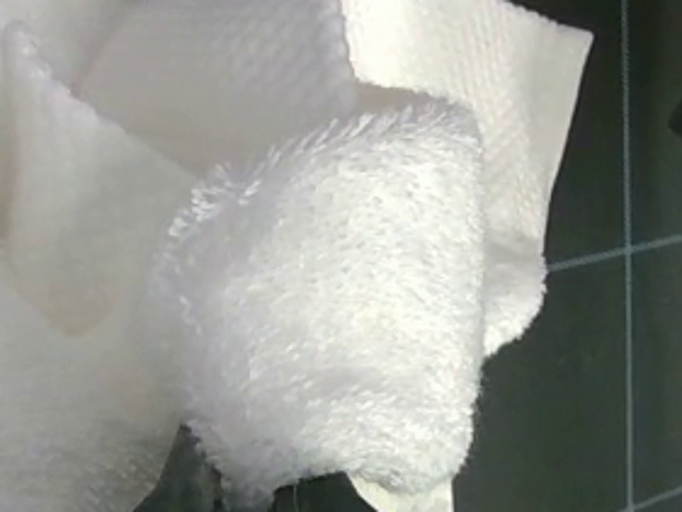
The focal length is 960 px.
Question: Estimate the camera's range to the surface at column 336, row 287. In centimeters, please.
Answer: Looks like 12.5 cm.

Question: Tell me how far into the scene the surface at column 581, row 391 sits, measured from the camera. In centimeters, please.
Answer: The camera is 36.9 cm from the surface at column 581, row 391.

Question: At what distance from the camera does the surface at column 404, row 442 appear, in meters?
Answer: Its depth is about 0.118 m.

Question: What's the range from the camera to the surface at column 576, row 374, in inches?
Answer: Its depth is about 14.4 in.

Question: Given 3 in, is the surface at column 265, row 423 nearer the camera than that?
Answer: no

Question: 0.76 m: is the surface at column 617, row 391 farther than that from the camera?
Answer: no

